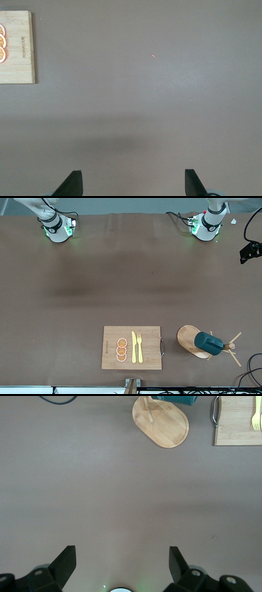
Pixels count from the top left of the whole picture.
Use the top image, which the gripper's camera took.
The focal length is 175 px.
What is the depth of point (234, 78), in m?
0.57
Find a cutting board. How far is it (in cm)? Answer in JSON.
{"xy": [16, 47], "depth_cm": 57.7}
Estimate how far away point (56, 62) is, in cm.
59.4
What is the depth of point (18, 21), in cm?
56.9
